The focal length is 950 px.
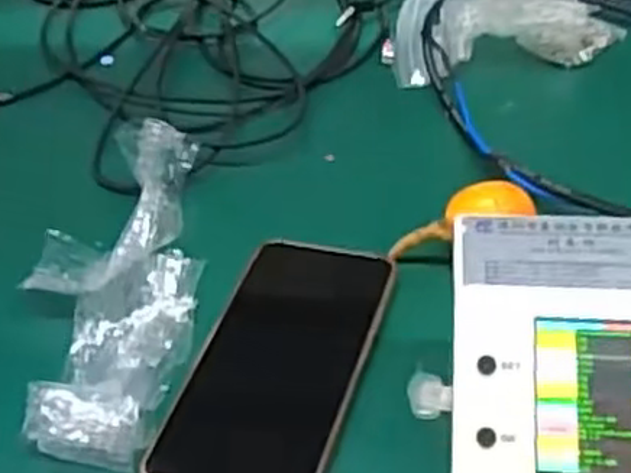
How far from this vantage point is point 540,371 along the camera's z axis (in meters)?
0.354

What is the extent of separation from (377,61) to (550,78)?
4.50 inches

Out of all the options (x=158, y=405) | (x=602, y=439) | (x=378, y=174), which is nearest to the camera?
(x=602, y=439)

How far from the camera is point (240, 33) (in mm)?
681

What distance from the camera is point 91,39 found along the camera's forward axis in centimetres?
69.9

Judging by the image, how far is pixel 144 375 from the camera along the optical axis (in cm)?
43.8

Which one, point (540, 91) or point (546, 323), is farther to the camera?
point (540, 91)

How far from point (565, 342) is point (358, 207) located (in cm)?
21.3

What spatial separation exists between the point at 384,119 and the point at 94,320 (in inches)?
9.33

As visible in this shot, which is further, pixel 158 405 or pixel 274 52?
pixel 274 52

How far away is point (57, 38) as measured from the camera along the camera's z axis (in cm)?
70.0

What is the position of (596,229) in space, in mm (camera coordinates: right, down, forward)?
(111, -3, 385)

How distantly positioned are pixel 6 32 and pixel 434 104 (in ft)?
1.100

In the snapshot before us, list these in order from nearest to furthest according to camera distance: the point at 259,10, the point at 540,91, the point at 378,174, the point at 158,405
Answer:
1. the point at 158,405
2. the point at 378,174
3. the point at 540,91
4. the point at 259,10

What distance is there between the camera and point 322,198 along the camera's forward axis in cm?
55.4

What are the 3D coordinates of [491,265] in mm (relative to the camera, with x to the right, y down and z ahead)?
(67, 11, 371)

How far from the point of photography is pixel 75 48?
690 millimetres

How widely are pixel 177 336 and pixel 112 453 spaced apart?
83 mm

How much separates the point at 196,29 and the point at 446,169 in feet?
0.793

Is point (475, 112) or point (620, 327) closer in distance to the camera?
point (620, 327)

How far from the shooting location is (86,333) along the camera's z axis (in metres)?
0.457

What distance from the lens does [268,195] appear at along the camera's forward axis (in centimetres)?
55.3

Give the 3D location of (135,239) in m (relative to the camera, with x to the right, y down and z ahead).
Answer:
(-0.092, 0.002, 0.480)
